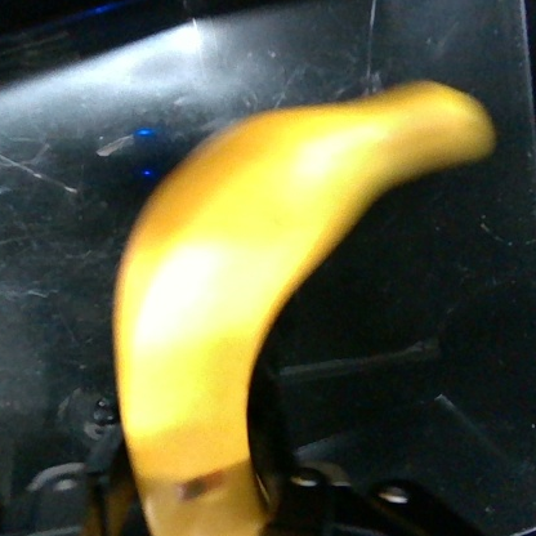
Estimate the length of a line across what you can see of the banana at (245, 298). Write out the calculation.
Actual size ~ 11.6 cm
Opposite edges: (136, 482), (365, 99)
Size in pixels = sqrt((365 - 136)**2 + (482 - 99)**2) = 446 px
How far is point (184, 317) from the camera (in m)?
0.120
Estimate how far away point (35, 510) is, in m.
0.107
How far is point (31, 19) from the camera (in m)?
0.121
